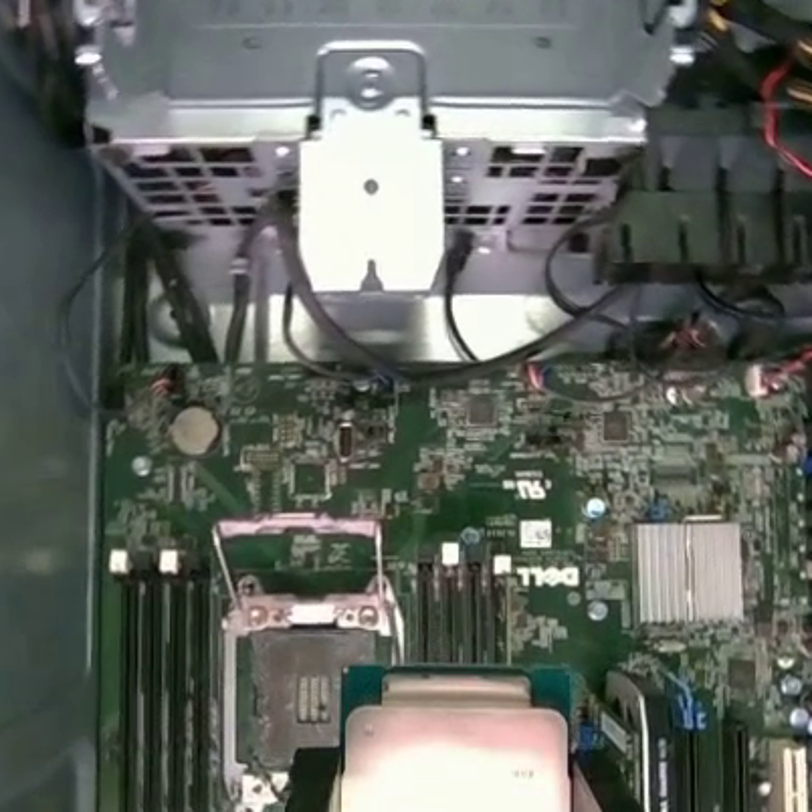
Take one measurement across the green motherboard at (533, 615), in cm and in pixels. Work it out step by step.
Real span ≈ 30.2 cm
Edge pixels: (102, 611), (811, 618)
Span in pixels = √((811 - 102)² + (618 - 611)²) = 709 px
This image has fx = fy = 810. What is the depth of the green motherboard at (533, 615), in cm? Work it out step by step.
Distance from the camera = focal length × real span / span in pixels = 810 × 30.2 / 709 = 34.5 cm
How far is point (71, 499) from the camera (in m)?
0.32
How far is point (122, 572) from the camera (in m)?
0.32
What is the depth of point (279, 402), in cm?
34.7
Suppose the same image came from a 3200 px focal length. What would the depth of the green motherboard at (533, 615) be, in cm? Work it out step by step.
Distance from the camera = focal length × real span / span in pixels = 3200 × 30.2 / 709 = 136.3 cm
